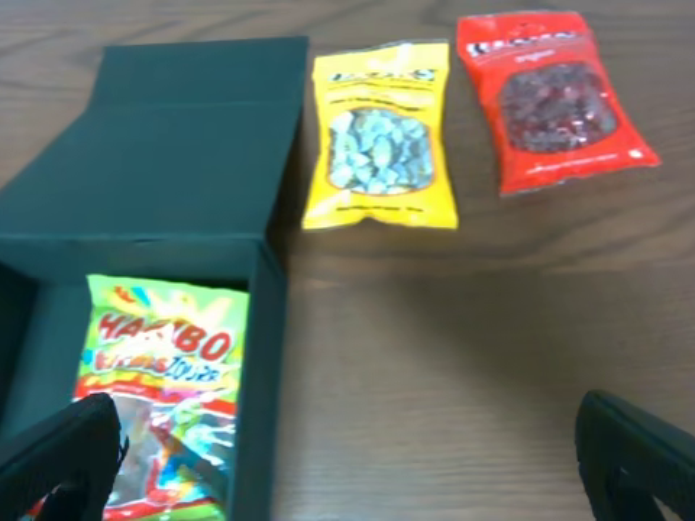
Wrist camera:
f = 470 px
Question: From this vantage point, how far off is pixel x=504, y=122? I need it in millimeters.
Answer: About 359 mm.

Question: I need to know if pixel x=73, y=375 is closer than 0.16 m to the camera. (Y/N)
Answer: N.

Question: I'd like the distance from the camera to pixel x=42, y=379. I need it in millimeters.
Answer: About 332 mm.

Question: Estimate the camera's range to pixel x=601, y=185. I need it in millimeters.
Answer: About 361 mm.

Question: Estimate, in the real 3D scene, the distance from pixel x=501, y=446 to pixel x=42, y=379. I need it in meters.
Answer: About 0.320 m.

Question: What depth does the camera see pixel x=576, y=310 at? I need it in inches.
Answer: About 12.8 in.

